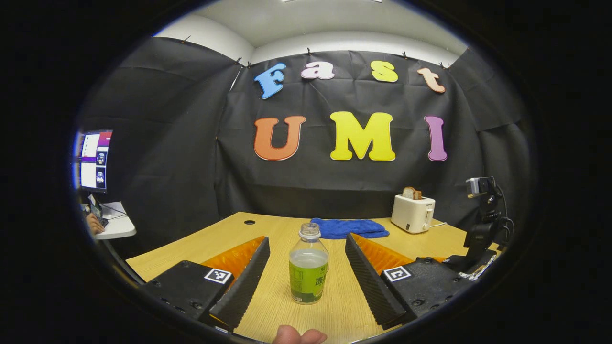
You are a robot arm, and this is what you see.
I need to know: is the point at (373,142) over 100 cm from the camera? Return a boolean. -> False
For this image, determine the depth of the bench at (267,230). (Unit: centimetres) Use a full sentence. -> From the viewpoint of this photo, the bench at (267,230) is 54 cm away.
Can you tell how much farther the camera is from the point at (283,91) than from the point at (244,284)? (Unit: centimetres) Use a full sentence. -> The depth of the point at (283,91) exceeds that of the point at (244,284) by 72 cm.
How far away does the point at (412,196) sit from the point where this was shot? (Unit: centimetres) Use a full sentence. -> In camera coordinates, the point at (412,196) has a depth of 51 cm.
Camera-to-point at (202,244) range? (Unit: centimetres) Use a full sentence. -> Along the camera's viewing axis, the point at (202,244) is 34 cm out.
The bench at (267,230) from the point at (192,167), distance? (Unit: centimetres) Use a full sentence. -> The bench at (267,230) and the point at (192,167) are 54 cm apart.
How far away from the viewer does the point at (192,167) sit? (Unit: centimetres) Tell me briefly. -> The scene depth at the point at (192,167) is 64 cm.
